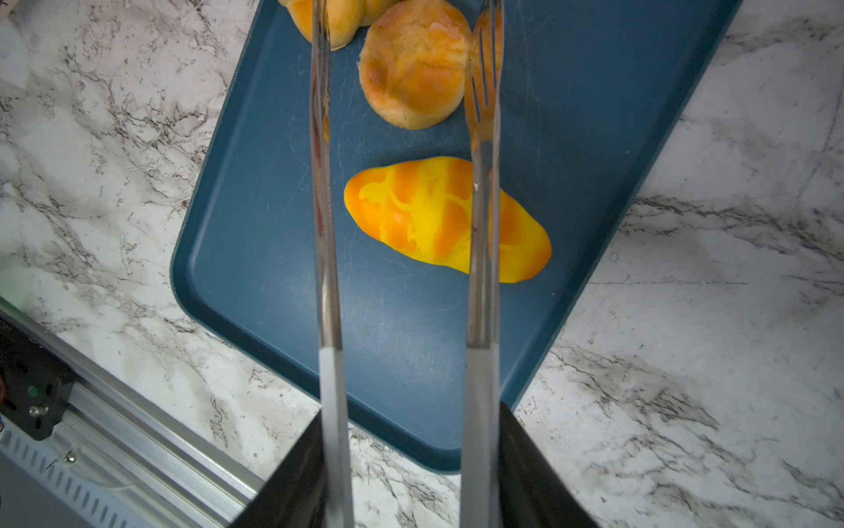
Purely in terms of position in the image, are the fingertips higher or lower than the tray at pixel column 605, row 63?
lower
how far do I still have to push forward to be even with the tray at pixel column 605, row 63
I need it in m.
0.148
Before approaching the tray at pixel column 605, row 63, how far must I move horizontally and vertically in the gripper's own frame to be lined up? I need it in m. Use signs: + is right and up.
(+0.117, +0.106)
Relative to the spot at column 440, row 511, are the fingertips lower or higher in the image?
higher
